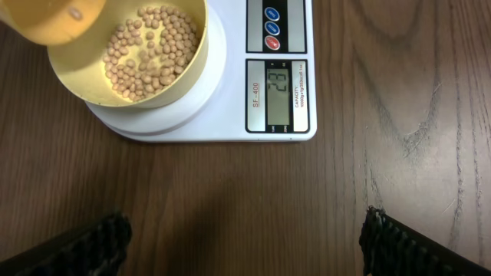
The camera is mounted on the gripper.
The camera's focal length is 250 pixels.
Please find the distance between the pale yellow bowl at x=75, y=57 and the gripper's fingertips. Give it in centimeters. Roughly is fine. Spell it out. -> Nineteen centimetres.
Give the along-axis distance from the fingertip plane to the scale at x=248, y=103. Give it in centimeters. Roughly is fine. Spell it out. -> Fourteen centimetres.
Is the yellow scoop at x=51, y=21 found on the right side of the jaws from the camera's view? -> Nope.
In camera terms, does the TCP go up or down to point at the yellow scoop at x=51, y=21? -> Up.
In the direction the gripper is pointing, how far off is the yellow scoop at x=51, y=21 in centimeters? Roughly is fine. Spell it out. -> Nine centimetres.
